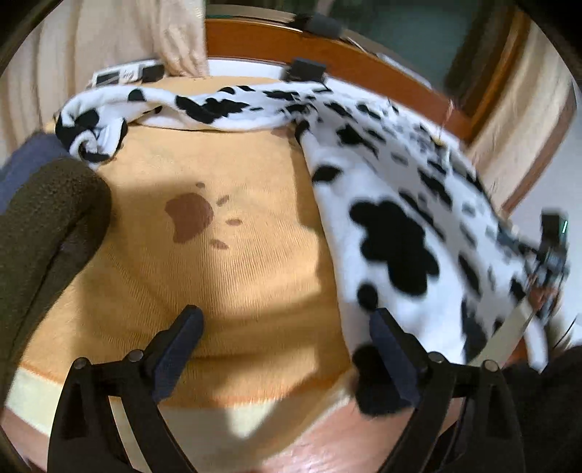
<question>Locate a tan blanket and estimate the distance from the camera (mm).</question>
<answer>(203,262), 131 millimeters</answer>
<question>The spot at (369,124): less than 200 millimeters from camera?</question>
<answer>no</answer>
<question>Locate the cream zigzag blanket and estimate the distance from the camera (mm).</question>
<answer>I don't see a cream zigzag blanket.</answer>
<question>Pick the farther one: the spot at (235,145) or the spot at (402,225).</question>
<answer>the spot at (235,145)</answer>
